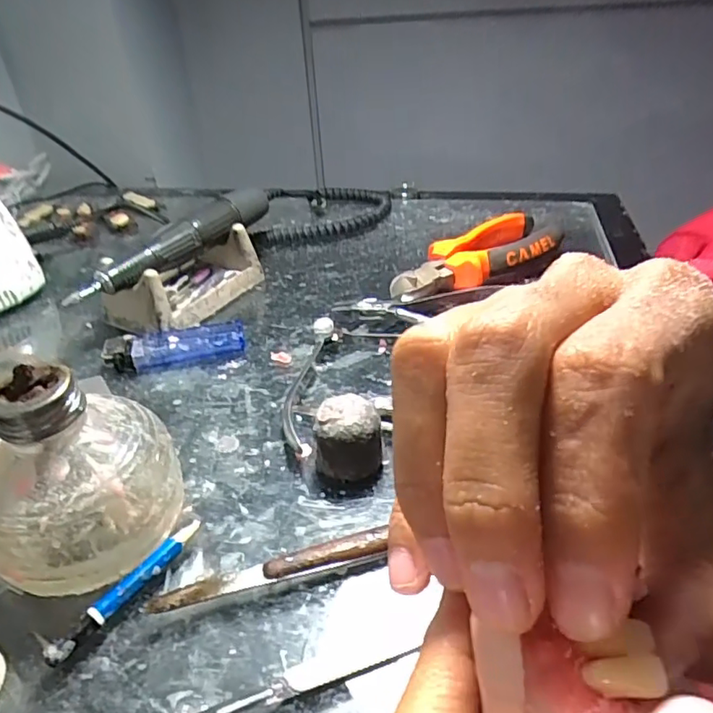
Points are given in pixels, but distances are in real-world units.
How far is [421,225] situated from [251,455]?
29.3 centimetres

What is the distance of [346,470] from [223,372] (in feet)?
0.375

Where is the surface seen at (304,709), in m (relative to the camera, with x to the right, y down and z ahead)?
(-0.016, 0.110, 0.178)

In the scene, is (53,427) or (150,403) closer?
(53,427)

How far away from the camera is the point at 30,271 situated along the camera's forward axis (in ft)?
1.335

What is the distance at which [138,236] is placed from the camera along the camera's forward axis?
0.521 m

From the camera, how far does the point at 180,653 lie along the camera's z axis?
19.7 cm

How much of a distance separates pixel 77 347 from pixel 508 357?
338 millimetres

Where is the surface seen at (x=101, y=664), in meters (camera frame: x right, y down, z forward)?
(-0.087, 0.105, 0.194)

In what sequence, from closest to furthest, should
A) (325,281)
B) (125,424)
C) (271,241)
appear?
(125,424), (325,281), (271,241)

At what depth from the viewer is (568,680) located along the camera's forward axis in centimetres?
8.7

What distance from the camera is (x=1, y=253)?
0.393 meters

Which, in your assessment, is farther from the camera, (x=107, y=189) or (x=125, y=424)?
(x=107, y=189)

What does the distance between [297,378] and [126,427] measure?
116 millimetres

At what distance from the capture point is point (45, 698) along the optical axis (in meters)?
0.186

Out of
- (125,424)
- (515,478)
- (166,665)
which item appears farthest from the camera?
(125,424)

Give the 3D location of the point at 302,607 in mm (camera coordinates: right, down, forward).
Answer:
(-20, 92, 209)

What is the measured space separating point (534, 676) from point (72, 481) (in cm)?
17.0

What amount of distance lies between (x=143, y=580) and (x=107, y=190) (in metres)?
0.537

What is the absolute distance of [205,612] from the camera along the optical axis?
0.208 m

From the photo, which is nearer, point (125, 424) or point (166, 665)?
point (166, 665)

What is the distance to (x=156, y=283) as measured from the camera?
1.132ft

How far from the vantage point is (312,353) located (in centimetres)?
33.9
